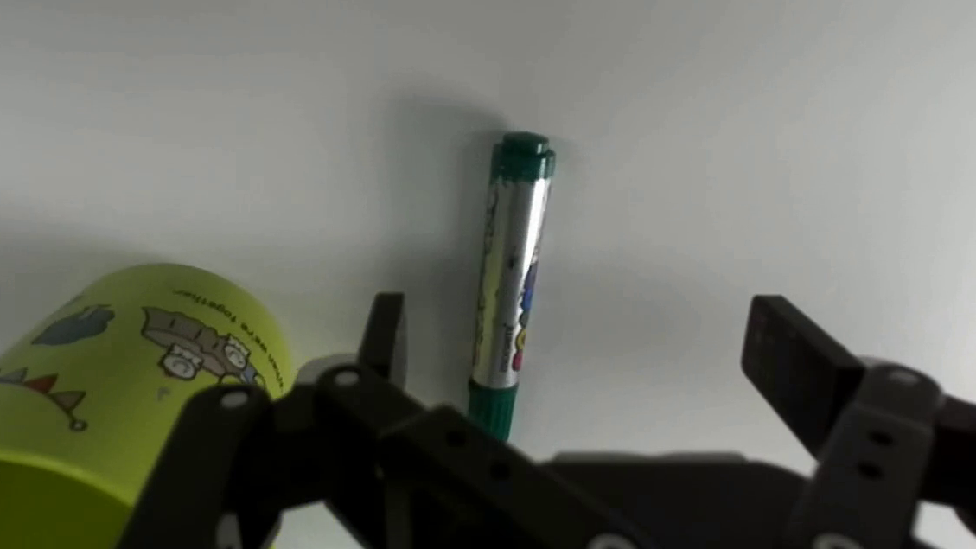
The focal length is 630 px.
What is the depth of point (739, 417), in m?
0.250
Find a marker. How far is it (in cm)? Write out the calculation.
Position in the image: (511, 273)
Endpoints: (479, 281), (533, 289)
Span in pixels = √((533 - 479)² + (289 - 281)²) = 55 px
Physical span ≈ 1.8 cm
Distance from the camera = focal length × physical span / span in pixels = 630 × 1.8 / 55 = 20.6 cm
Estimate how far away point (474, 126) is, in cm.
20.3
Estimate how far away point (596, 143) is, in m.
0.207
